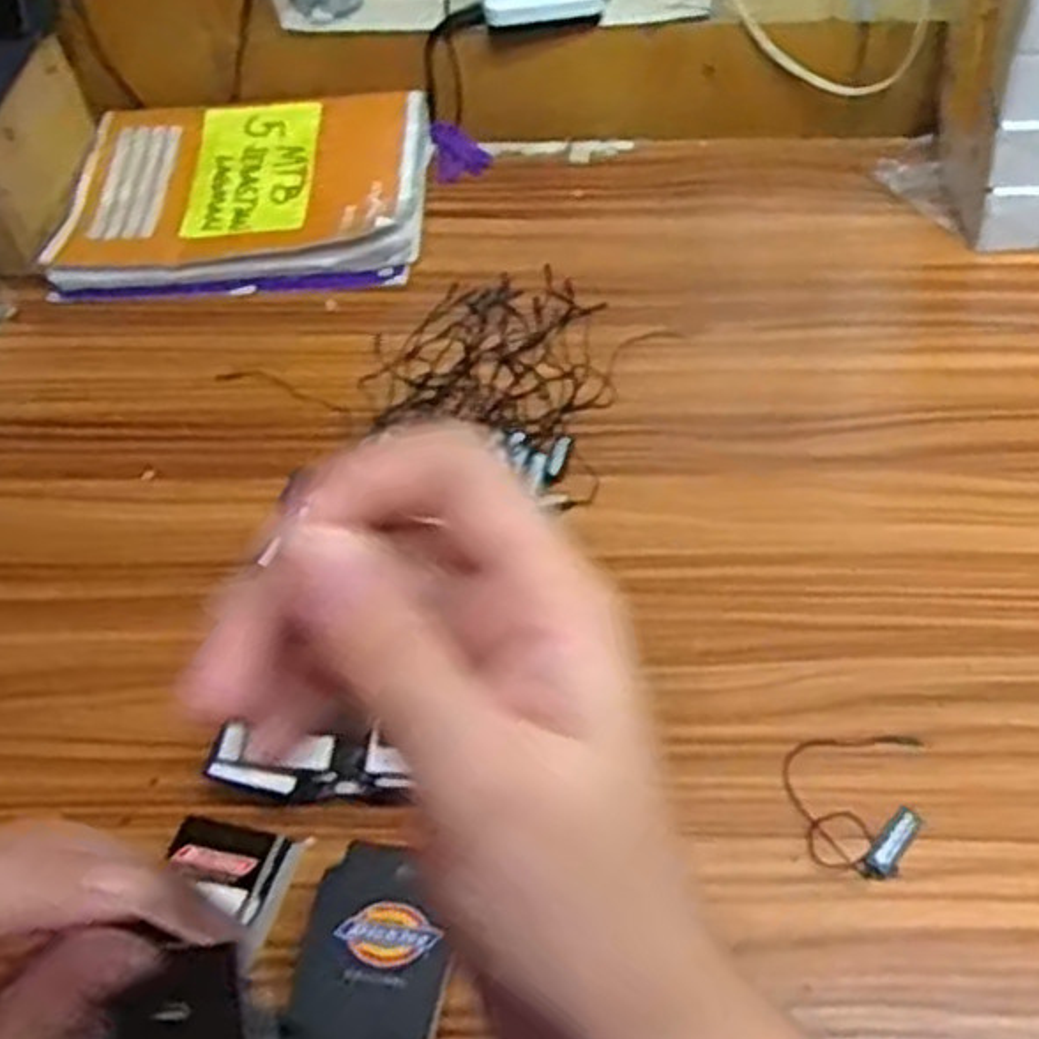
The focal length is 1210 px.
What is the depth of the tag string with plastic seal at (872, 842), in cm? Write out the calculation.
Endpoints: (876, 733), (876, 882)
Physical size: about 5.8 cm
Size in the image = 882 - 733 = 149 px
Distance = focal length * physical size / size in the image = 1210 * 5.8 / 149 = 47.1 cm
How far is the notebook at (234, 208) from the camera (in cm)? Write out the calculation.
Endpoints: (43, 250), (423, 230)
Physical size: about 22.9 cm
Size in the image = sqrt((423 - 43)^2 + (250 - 230)^2) = 381 px
Distance = focal length * physical size / size in the image = 1210 * 22.9 / 381 = 72.7 cm
